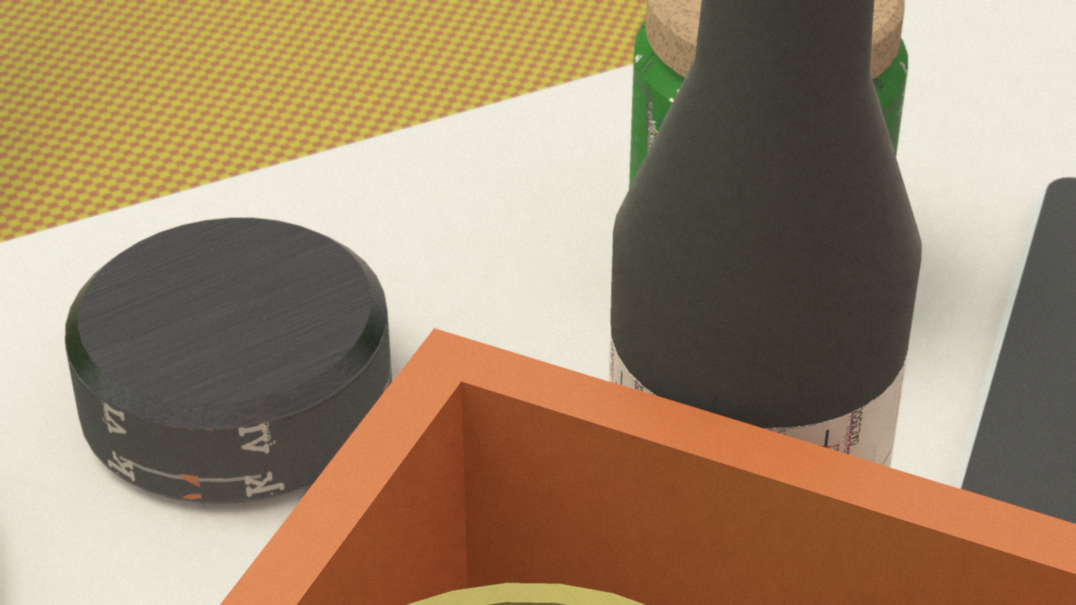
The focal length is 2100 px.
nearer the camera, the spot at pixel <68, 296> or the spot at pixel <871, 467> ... the spot at pixel <871, 467>
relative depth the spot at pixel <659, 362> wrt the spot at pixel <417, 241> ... -9.0 inches
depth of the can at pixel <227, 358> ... 21.1 inches
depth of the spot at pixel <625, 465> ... 15.6 inches
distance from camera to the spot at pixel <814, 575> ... 15.5 inches
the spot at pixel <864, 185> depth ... 15.0 inches
